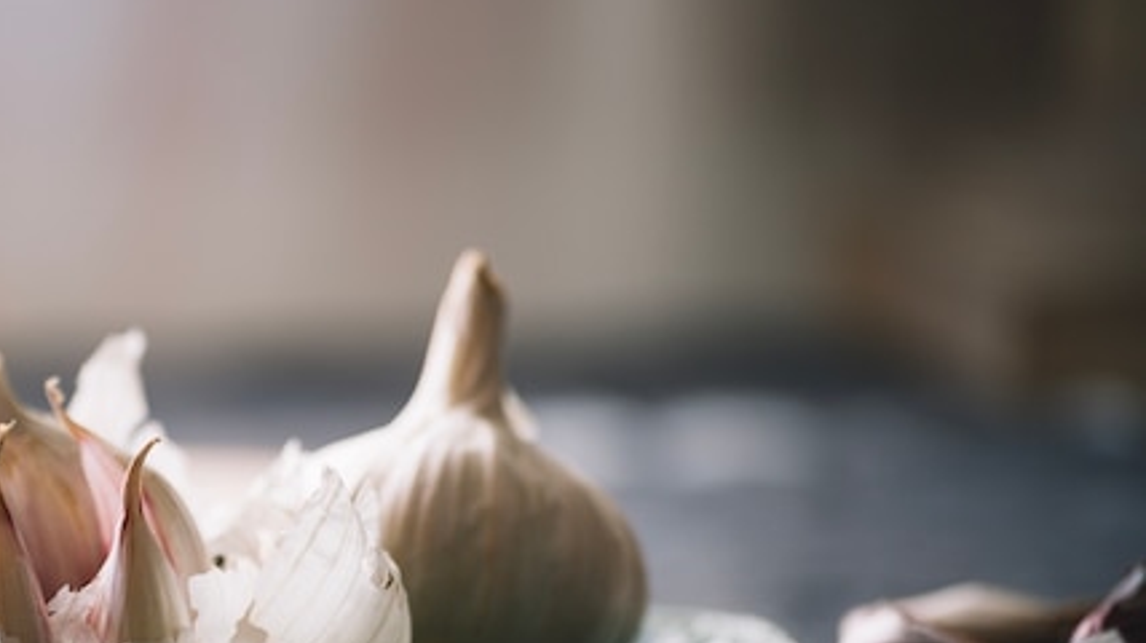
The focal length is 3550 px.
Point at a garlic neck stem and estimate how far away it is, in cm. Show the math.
Location: (464, 344)
Edges: (453, 405), (480, 253)
Apparent size = sqrt((480 - 453)^2 + (405 - 253)^2) = 154 px
True size ≈ 2.1 cm
Depth = focal length * true size / apparent size = 3550 * 2.1 / 154 = 48.4 cm
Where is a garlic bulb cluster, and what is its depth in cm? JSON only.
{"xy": [22, 588], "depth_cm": 40.3}
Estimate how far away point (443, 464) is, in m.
0.461
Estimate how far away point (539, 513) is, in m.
0.460
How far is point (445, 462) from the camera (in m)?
0.461
